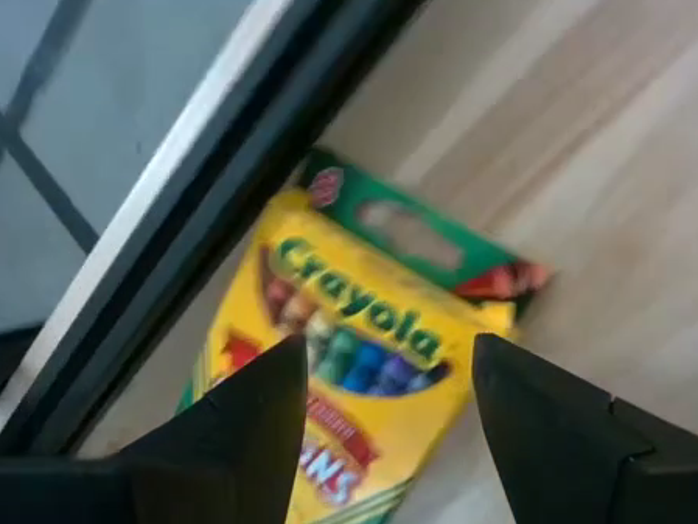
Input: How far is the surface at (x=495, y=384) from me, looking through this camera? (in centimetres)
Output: Approx. 9.4 centimetres.
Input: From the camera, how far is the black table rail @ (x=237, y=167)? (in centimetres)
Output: Approx. 12.9 centimetres.
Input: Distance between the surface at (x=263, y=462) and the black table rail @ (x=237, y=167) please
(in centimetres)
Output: Approx. 8.1 centimetres.
